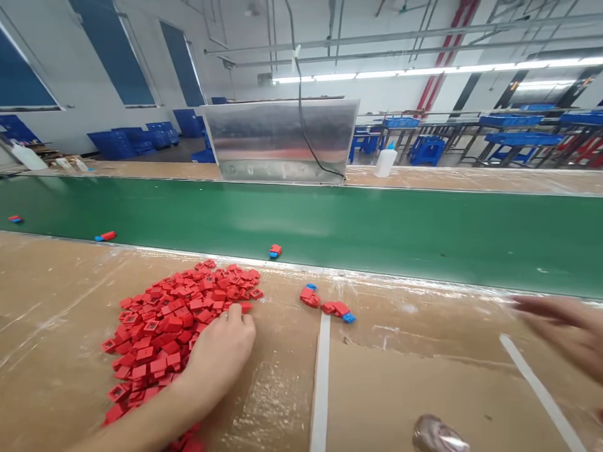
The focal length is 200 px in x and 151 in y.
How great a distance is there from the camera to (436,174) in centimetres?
111.9

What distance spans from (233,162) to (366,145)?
4.441 metres

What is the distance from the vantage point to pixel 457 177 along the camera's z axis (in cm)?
108.3

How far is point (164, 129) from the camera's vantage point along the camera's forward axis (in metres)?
5.009

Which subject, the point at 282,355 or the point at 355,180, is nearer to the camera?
the point at 282,355

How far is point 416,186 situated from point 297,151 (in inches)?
22.42

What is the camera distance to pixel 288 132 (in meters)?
0.814

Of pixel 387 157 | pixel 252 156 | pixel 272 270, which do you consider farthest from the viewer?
pixel 387 157

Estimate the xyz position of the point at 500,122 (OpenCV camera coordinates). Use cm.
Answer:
(264.0, -183.3, 309.5)

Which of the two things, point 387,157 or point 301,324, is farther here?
point 387,157

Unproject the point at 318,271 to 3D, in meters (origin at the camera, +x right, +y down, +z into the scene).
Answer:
(0.036, 0.137, 0.459)

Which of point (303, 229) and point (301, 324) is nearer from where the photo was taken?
point (301, 324)

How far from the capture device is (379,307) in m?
0.383

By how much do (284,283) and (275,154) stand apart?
2.457 ft

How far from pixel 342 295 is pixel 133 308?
0.400 meters

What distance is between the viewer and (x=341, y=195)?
98.4 cm

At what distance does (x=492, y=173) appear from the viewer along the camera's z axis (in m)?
1.155

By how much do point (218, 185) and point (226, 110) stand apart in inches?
16.06

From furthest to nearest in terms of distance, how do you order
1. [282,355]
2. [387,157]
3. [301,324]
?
[387,157] → [301,324] → [282,355]

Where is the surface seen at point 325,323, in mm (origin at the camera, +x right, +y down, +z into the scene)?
(39, 223, 348)

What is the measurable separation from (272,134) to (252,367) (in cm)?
93.6

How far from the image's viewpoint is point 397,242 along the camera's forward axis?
1107mm

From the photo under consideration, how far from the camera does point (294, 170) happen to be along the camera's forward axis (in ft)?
3.044
